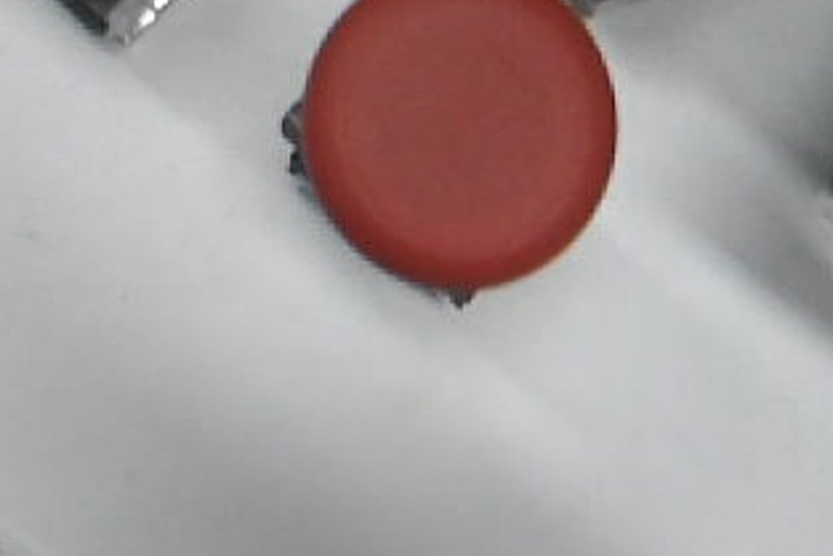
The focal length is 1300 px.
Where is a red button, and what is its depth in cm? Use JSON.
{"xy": [461, 113], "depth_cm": 15.5}
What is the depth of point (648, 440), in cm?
23.6
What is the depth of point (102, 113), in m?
0.222
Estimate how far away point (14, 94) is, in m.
0.220
